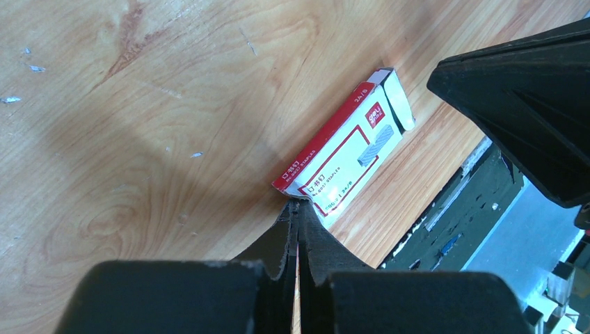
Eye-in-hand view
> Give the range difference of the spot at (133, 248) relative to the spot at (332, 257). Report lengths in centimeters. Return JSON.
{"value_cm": 3.5}
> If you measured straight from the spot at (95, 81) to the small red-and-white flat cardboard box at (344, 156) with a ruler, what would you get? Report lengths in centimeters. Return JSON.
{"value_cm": 10.2}
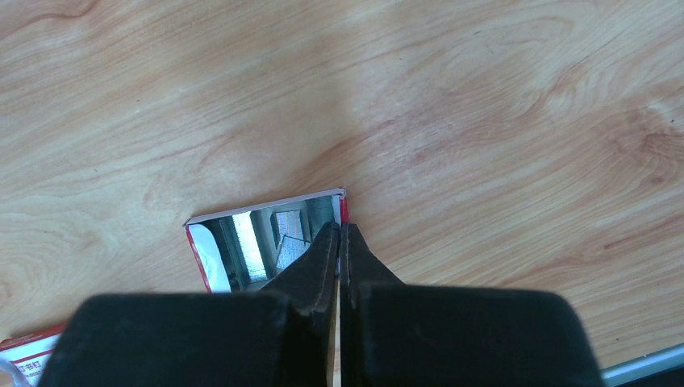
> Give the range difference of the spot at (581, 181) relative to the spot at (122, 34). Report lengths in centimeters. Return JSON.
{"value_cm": 2.3}
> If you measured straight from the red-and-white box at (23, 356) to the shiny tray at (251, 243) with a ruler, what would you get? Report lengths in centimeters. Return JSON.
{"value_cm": 12.0}
